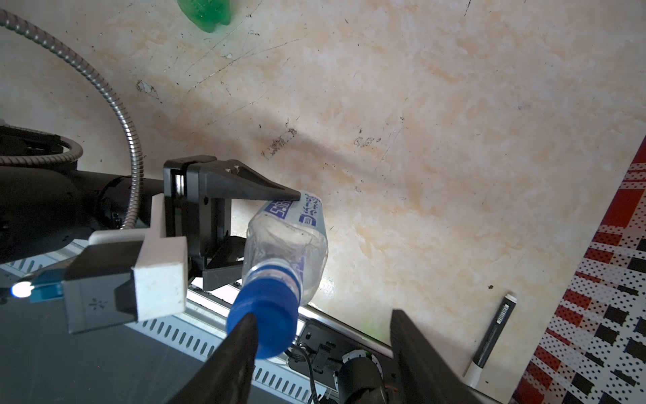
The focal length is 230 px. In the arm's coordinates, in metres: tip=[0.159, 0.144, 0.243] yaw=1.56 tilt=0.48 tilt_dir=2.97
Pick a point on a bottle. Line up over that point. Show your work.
Bottle: pixel (286, 247)
Going straight down, the gripper lands at: (318, 277)
Error right in the picture ≈ -0.022 m
Error up in the picture ≈ 0.021 m
Picture right, in the arm's axes = (cos(yaw), sin(yaw)) = (cos(1.56), sin(1.56)) = (0.011, 1.000)
Picture up, in the arm's axes = (-sin(yaw), cos(yaw)) = (-1.000, 0.011)
Move = error right × picture right + error up × picture up = -0.022 × (0.011, 1.000) + 0.021 × (-1.000, 0.011) = (-0.021, -0.022) m
Target = tip + move = (0.159, 0.144) + (-0.021, -0.022) = (0.138, 0.122) m
Length of the move = √((-0.021)² + (-0.022)²) = 0.030 m
Lined up before moving (within 0.02 m)? 0.030 ≥ 0.02, so no
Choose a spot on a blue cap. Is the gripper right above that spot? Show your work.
Blue cap: pixel (265, 298)
Going straight down, the gripper lands at: (318, 277)
Error right in the picture ≈ -0.026 m
Error up in the picture ≈ 0.010 m (measured in the arm's xy plane; from this camera angle, the point appears below the landing spot)
Picture right, in the arm's axes = (cos(yaw), sin(yaw)) = (cos(1.56), sin(1.56)) = (0.011, 1.000)
Picture up, in the arm's axes = (-sin(yaw), cos(yaw)) = (-1.000, 0.011)
Move = error right × picture right + error up × picture up = -0.026 × (0.011, 1.000) + 0.010 × (-1.000, 0.011) = (-0.010, -0.026) m
Target = tip + move = (0.159, 0.144) + (-0.010, -0.026) = (0.149, 0.118) m
Length of the move = √((-0.010)² + (-0.026)²) = 0.028 m
Lined up (within 0.02 m)? 0.028 ≥ 0.02, so no
